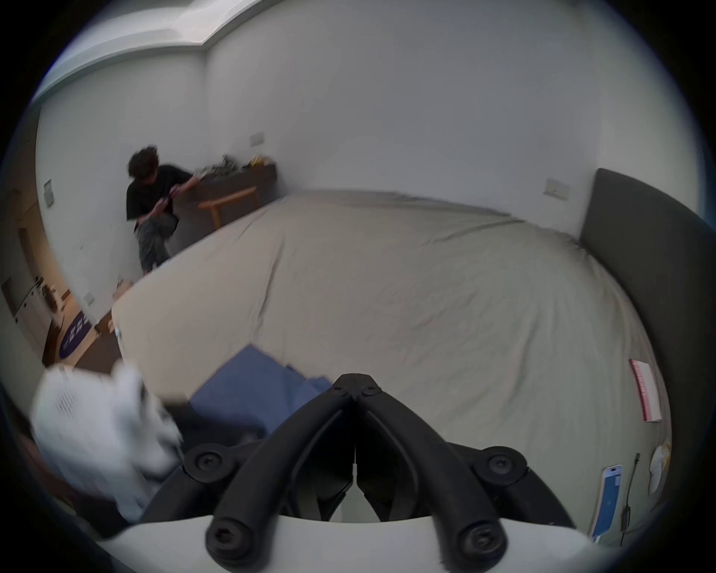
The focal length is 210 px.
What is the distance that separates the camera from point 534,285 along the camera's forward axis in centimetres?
49.0

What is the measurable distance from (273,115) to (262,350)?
1.731 meters

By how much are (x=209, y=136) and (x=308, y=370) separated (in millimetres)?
2580

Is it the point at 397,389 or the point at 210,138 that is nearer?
the point at 397,389

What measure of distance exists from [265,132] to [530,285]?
1.954 metres

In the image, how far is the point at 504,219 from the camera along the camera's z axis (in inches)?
36.53

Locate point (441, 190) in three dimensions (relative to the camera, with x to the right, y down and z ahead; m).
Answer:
(0.500, -0.581, 1.127)

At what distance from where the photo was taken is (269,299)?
489 mm

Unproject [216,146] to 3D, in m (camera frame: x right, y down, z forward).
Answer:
(-1.487, -1.474, 1.557)

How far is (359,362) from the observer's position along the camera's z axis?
1.147 ft

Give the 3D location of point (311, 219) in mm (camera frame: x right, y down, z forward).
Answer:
(-213, -307, 918)

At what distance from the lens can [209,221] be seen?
5.650ft

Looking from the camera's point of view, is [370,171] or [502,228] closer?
[502,228]

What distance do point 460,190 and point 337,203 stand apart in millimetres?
730

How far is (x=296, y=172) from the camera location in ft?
4.741

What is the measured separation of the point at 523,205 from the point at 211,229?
2.623 m

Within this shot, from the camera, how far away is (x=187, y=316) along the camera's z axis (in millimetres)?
442

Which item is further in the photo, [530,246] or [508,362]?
[530,246]

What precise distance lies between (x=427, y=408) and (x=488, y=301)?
0.312 metres

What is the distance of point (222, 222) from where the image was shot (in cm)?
120.5

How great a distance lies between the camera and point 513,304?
43.5cm

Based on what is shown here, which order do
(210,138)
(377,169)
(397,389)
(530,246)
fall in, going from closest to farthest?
(397,389) < (530,246) < (377,169) < (210,138)

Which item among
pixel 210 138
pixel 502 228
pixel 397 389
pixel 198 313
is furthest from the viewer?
pixel 210 138
